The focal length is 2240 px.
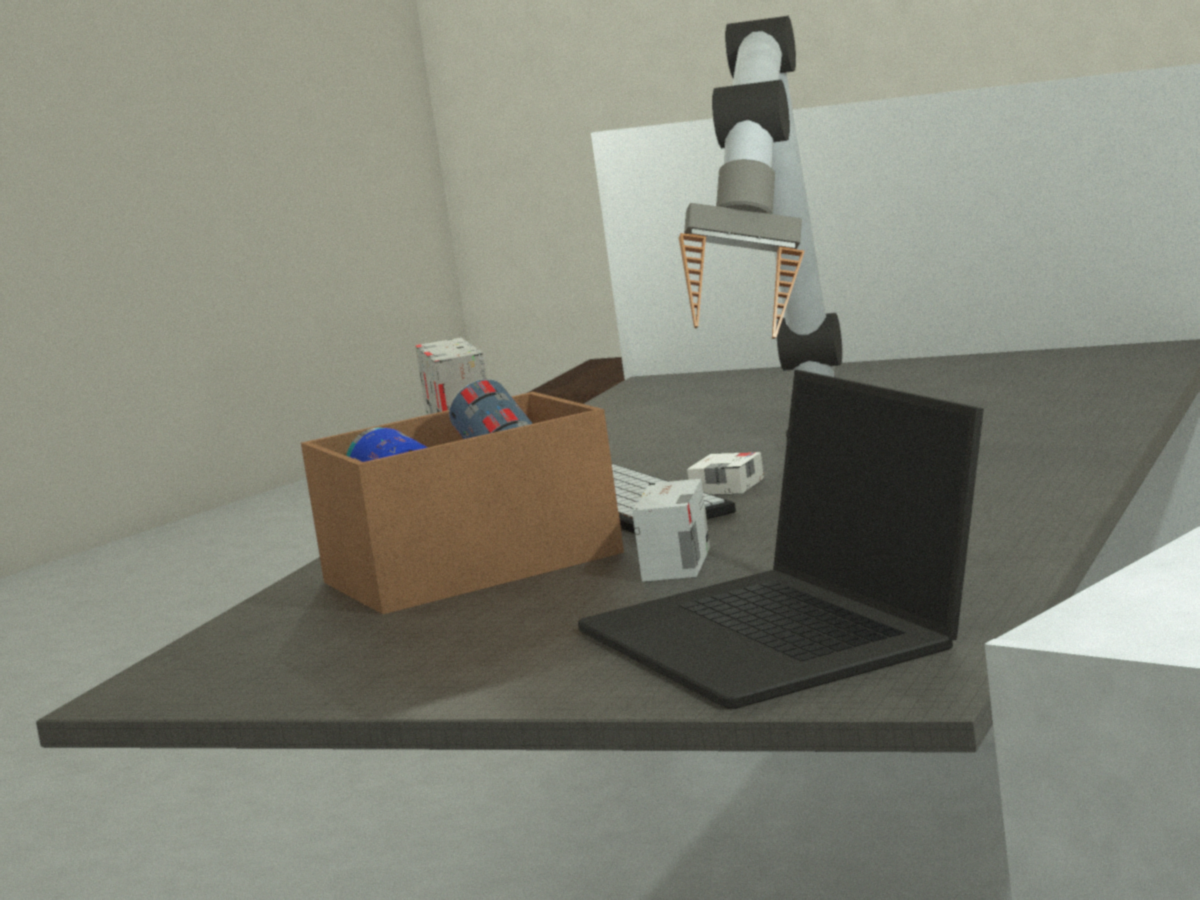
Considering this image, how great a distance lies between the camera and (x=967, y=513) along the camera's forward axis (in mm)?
2060

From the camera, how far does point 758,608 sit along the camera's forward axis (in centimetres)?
224.6

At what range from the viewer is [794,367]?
294.6 centimetres

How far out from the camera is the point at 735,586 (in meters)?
2.34

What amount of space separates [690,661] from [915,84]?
3.84m

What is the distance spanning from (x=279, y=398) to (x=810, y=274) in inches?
150.42

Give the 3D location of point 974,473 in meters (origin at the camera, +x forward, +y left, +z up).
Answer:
(2.057, -0.343, -0.022)

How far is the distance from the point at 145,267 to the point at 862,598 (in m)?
4.26

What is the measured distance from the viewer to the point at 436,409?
2873 millimetres

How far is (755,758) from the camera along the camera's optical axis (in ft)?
12.28

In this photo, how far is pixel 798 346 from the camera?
2921 mm

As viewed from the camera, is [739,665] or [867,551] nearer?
[739,665]

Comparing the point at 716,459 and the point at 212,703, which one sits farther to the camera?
the point at 716,459

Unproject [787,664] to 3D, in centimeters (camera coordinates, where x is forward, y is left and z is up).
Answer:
(205.8, -17.2, -19.7)

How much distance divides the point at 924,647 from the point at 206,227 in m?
4.54

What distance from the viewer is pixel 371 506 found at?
2452mm

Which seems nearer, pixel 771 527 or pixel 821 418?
pixel 821 418
